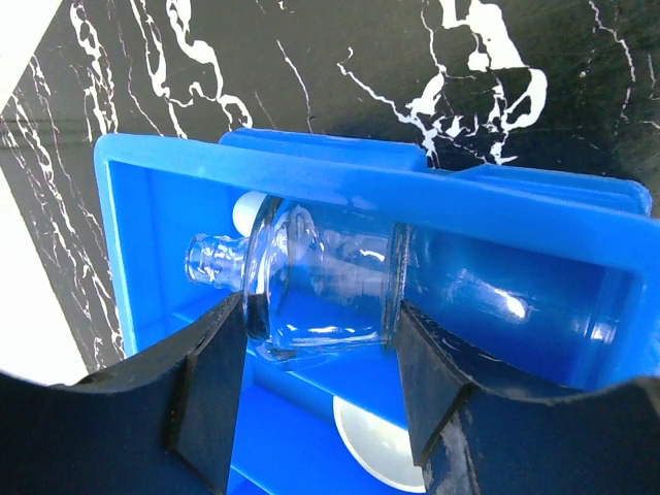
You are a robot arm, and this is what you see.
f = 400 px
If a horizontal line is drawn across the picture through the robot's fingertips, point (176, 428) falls below it.
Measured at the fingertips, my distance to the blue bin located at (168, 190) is 9.7cm.
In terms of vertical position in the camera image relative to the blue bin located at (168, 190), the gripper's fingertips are further down.
